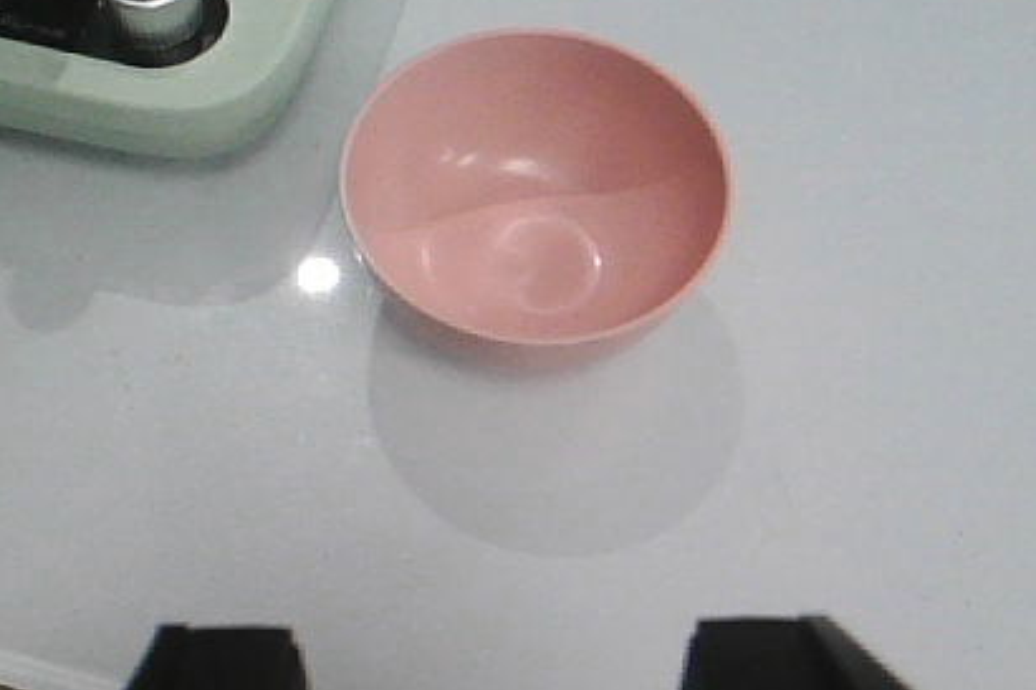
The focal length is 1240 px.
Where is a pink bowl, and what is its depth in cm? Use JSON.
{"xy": [536, 180], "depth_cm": 47.7}
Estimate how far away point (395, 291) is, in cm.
40.2
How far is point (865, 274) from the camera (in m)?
0.476
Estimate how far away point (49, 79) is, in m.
0.432
